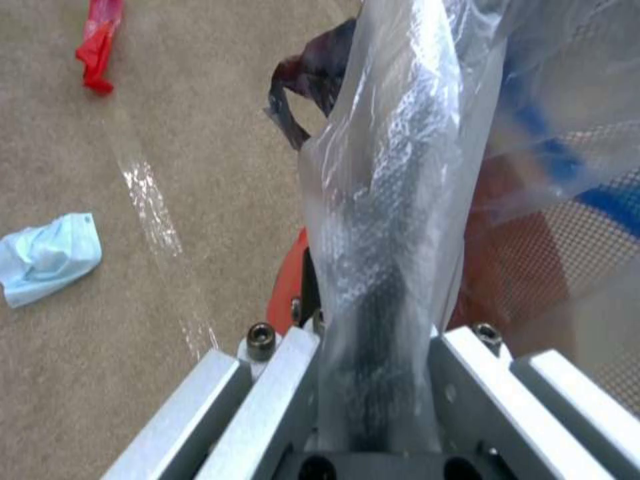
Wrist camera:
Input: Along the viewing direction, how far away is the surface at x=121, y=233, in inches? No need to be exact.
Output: 19 in
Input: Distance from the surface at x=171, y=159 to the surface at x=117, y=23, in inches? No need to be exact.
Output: 10 in
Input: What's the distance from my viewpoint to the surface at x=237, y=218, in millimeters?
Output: 552 mm
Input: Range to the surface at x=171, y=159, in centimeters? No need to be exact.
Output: 56 cm
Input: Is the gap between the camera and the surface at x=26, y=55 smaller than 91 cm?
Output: Yes
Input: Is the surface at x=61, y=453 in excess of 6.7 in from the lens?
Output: Yes
